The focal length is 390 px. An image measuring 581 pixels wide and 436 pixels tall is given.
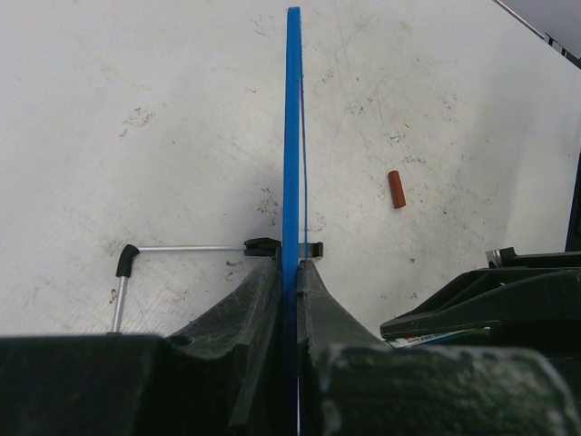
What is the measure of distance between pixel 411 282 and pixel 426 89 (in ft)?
0.829

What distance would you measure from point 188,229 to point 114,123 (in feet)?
0.375

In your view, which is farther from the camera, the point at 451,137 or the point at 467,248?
the point at 451,137

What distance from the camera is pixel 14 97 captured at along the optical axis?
0.329 m

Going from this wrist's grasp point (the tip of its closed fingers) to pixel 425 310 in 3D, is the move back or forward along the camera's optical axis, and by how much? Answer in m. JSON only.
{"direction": "forward", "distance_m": 0.112}

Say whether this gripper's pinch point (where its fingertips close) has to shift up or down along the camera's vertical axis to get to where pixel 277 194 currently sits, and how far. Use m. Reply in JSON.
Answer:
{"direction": "up", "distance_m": 0.041}

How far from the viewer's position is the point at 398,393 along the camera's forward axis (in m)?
0.031

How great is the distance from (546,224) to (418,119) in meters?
0.213

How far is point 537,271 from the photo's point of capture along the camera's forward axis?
21.8 cm

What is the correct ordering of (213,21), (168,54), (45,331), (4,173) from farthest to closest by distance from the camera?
(213,21), (168,54), (4,173), (45,331)

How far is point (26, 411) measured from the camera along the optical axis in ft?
0.101

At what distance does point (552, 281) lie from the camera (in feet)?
0.627

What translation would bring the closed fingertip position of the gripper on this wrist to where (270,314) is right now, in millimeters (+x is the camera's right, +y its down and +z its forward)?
(-4, 4, -55)

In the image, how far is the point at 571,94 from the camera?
0.598 metres

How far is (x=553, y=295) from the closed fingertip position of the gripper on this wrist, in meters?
0.140

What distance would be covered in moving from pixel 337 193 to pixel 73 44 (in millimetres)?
281

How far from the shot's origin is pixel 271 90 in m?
0.416

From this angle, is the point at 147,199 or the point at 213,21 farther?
the point at 213,21

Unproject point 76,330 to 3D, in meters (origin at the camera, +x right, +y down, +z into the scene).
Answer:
(-0.157, 0.082, 0.290)

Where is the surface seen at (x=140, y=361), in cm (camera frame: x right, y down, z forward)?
(-1.3, 1.2, 3.3)

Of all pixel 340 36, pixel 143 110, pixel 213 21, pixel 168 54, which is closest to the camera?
pixel 143 110

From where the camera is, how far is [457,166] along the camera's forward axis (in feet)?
1.538

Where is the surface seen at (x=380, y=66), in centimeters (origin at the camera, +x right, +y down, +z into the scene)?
(11.1, -18.5, 47.9)

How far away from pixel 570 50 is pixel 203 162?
71.2 centimetres

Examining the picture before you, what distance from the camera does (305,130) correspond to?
41.3 cm

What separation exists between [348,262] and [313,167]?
10.2 centimetres

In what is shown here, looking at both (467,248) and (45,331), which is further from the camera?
(467,248)
